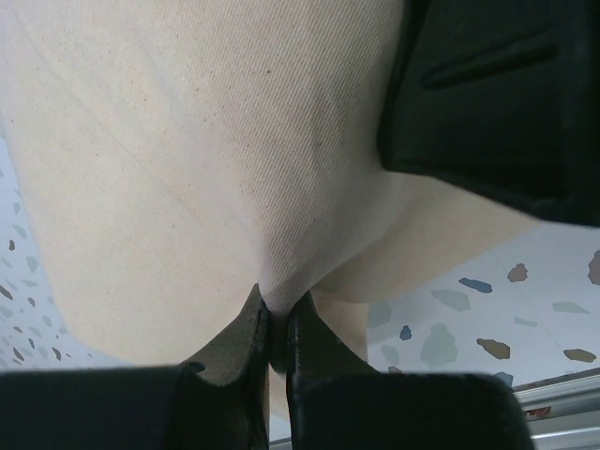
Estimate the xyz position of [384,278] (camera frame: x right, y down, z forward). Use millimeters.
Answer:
(35, 23, 164)

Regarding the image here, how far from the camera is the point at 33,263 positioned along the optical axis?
30.7 centimetres

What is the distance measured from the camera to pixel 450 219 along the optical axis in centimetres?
14.3

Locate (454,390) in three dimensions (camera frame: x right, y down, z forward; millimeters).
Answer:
(13, 15, 33)

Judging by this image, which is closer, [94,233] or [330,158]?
[330,158]

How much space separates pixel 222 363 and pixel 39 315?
36.7 centimetres

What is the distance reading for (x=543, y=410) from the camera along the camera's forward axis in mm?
214

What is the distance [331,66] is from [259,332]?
71 mm

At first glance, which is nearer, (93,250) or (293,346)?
(293,346)

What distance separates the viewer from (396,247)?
151 mm

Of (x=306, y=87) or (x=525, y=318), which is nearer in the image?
(x=306, y=87)

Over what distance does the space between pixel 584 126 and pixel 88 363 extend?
0.432 meters

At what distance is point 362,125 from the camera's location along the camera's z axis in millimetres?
99

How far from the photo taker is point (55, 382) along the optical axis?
0.033 metres

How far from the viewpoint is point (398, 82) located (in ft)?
0.298

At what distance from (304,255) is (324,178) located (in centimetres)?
2.5

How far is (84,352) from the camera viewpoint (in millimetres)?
353
